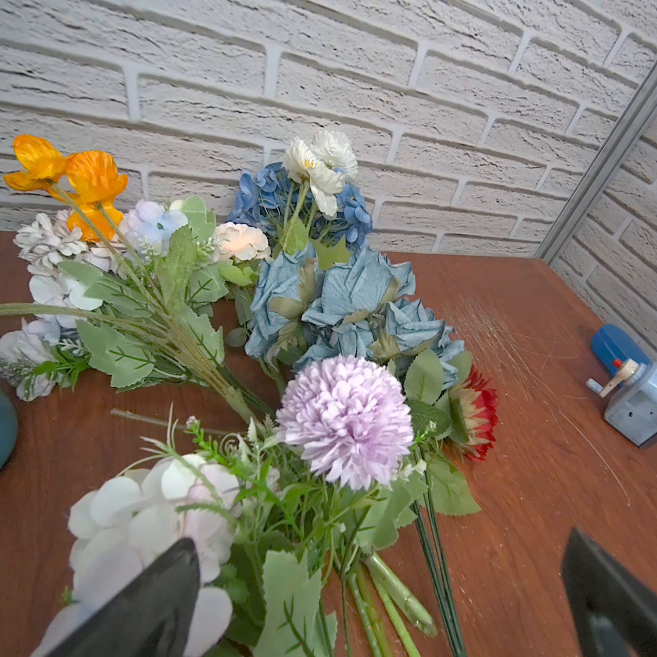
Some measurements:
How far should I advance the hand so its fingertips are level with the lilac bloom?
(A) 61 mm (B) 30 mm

(A)

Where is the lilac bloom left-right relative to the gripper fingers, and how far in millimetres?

left 15 mm

